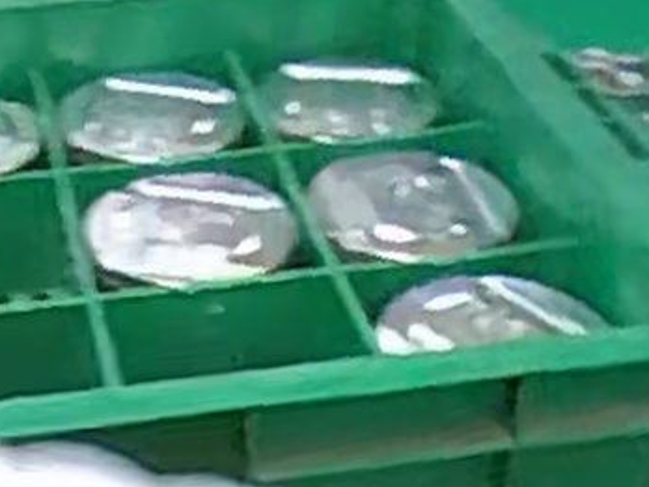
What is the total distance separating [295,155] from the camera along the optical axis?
0.65 m

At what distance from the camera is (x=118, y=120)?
0.68 m

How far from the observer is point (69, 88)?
711 millimetres

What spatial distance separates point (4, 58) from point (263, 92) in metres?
0.12

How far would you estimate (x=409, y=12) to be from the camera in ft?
2.23

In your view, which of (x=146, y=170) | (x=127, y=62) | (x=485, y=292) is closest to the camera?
(x=485, y=292)

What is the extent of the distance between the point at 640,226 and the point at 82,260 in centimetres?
21.3

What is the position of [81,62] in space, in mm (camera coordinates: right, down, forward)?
(-116, -87, 701)

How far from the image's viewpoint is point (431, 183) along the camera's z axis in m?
0.63

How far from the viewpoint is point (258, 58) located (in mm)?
719

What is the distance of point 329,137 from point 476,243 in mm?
106

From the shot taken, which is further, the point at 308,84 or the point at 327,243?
the point at 308,84

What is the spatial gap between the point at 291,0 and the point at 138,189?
0.13 meters

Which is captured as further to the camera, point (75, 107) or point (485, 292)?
point (75, 107)

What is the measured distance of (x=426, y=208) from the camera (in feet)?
2.00

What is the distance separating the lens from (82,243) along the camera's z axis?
57.6cm

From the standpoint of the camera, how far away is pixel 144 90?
0.70 m

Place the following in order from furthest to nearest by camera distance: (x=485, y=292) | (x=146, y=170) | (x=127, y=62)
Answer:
(x=127, y=62), (x=146, y=170), (x=485, y=292)

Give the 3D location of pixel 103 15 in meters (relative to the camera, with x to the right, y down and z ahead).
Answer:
(-0.103, -0.106, 0.685)

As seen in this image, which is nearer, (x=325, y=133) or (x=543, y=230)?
(x=543, y=230)

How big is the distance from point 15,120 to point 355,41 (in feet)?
0.54

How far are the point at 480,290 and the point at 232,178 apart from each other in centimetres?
13.2

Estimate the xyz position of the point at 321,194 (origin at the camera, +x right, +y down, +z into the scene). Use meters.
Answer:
(-0.001, -0.020, 0.623)
